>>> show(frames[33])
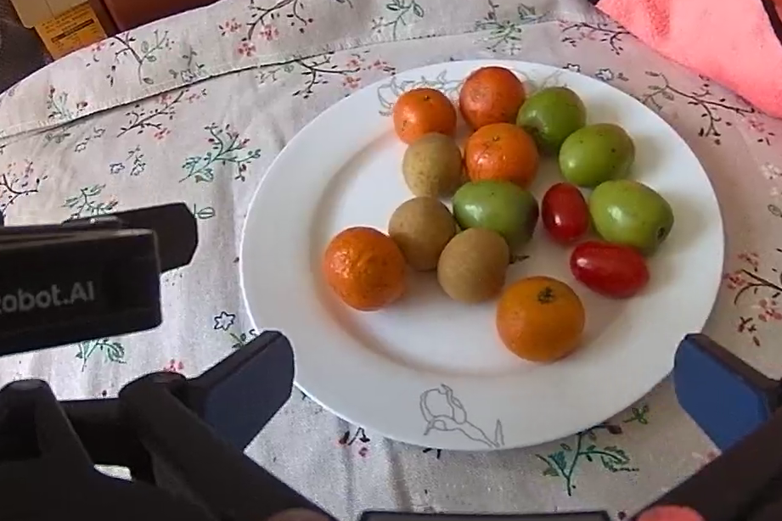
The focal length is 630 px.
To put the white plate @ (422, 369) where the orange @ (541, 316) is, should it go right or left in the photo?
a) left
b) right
b
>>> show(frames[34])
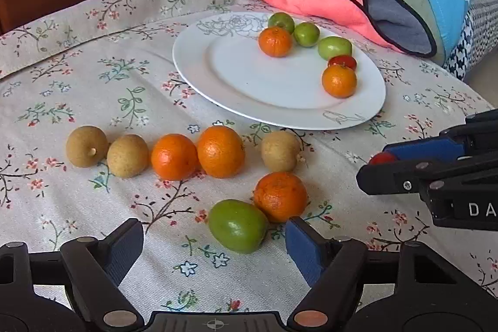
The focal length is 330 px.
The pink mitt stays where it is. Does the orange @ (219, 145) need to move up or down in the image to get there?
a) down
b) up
b
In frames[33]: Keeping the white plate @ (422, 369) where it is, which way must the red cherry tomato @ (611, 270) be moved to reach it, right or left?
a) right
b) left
b
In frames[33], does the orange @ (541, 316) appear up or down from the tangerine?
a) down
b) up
a
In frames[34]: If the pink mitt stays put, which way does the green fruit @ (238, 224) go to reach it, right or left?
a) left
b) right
b
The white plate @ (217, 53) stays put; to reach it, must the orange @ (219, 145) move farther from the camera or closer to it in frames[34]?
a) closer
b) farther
b
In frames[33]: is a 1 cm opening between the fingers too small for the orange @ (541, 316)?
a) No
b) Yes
b
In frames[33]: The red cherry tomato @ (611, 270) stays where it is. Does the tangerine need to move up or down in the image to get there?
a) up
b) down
b
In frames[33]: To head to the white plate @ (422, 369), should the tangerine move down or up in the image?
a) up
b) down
b
